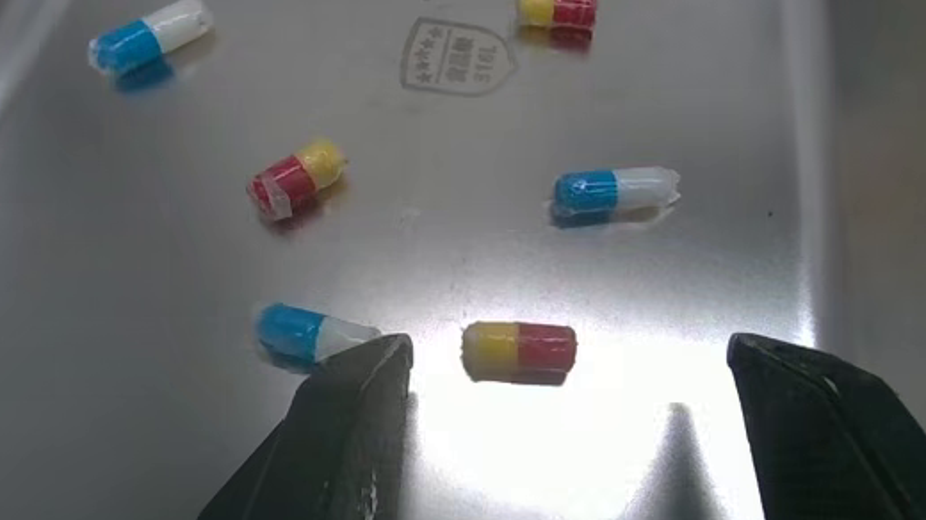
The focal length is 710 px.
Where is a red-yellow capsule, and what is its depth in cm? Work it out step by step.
Pixel: (520, 349)
Endpoints: (462, 349), (574, 349)
Apparent size = 574 - 462 = 112 px
Actual size ≈ 1.8 cm
Depth = focal length × actual size / apparent size = 710 × 1.8 / 112 = 11.4 cm
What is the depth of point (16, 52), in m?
0.133
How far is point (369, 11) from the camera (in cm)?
14.7
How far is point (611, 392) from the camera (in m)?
0.112
